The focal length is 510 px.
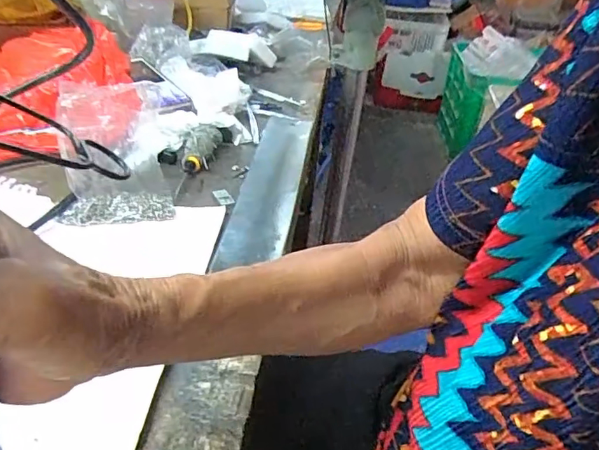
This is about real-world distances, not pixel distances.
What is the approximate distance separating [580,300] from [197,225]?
13.02 inches

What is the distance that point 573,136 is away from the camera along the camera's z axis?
0.661ft

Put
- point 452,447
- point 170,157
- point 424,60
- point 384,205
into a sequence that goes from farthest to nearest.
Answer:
point 424,60, point 384,205, point 170,157, point 452,447

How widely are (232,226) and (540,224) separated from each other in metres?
0.264

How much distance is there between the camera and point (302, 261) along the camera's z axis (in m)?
0.260

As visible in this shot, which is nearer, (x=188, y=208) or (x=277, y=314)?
(x=277, y=314)

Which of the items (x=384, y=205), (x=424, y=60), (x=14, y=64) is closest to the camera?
(x=14, y=64)

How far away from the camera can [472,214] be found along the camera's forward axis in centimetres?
25.4

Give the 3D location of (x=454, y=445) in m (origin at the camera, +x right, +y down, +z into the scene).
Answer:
(0.075, 0.106, 0.249)

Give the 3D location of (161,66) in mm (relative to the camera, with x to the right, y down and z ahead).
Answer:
(-184, -210, 665)

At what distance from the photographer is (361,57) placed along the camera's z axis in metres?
0.786

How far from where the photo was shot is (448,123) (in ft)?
7.176

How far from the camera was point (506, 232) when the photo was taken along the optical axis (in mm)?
234

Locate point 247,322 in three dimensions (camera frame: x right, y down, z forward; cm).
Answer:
(-2.4, 4.4, 22.9)

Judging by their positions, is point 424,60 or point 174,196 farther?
point 424,60

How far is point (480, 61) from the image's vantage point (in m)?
2.237

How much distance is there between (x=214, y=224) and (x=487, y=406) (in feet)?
0.966

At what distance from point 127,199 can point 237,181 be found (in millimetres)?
111

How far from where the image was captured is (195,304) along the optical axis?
0.199 metres

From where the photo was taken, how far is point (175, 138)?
566 mm

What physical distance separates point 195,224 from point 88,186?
99mm

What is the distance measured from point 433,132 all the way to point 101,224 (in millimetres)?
2084
